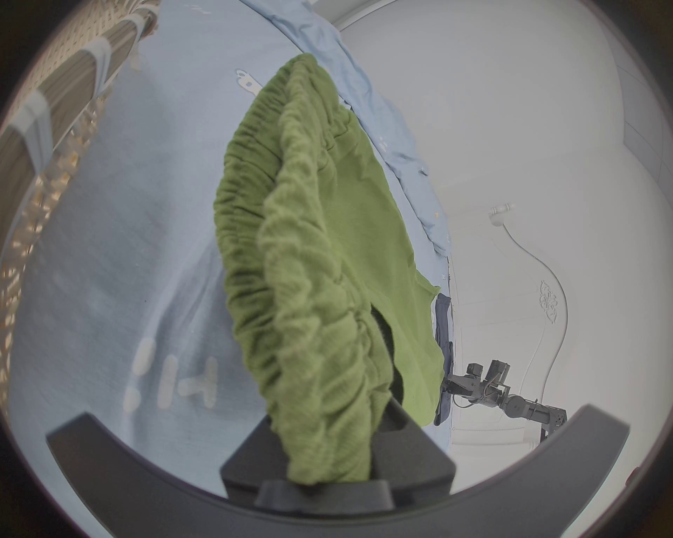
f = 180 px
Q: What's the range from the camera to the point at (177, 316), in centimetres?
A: Maybe 6.8 cm.
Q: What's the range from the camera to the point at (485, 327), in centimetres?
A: Maybe 76.4 cm.
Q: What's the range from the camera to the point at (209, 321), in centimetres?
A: Maybe 8.0 cm.
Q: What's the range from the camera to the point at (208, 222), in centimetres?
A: Maybe 8.8 cm.
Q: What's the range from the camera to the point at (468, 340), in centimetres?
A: Maybe 79.5 cm.
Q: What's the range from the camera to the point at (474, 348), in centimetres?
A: Maybe 75.4 cm.
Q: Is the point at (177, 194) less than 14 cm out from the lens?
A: yes
